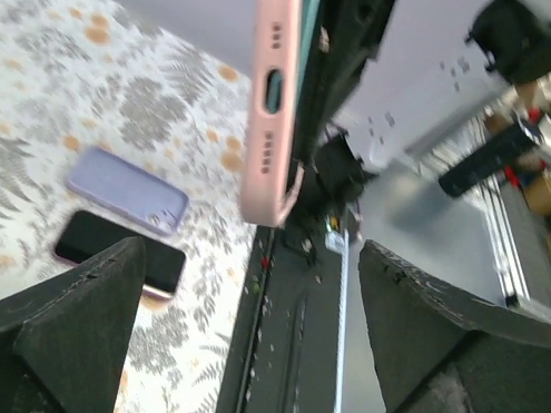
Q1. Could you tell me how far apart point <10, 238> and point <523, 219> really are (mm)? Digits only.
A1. 3154

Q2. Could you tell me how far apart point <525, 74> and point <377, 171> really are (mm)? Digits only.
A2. 207

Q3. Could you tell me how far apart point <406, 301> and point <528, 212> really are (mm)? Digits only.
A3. 3405

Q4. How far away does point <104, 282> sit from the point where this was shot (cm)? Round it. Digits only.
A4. 11

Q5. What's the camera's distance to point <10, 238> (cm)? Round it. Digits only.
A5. 45

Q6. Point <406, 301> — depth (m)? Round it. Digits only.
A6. 0.10

